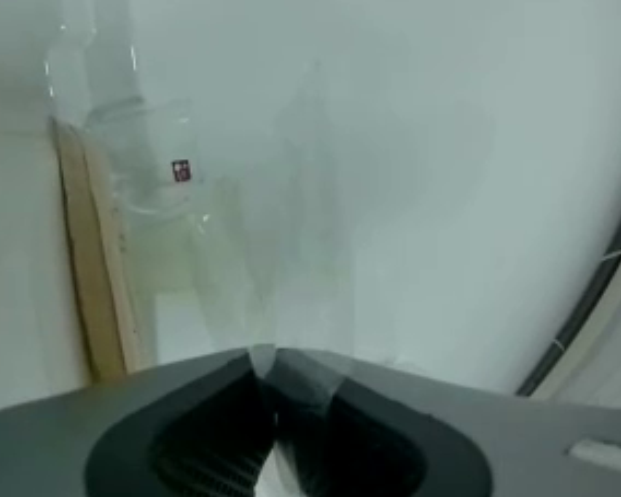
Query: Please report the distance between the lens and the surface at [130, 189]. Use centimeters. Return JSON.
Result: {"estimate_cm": 25.2}
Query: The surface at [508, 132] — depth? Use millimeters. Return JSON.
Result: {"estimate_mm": 541}
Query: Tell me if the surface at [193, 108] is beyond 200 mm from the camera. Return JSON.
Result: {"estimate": true}
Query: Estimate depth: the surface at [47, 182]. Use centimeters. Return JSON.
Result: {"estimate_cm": 15.6}
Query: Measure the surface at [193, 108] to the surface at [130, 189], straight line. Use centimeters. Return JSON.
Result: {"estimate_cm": 11.8}
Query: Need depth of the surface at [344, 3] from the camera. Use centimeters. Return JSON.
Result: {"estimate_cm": 30.6}
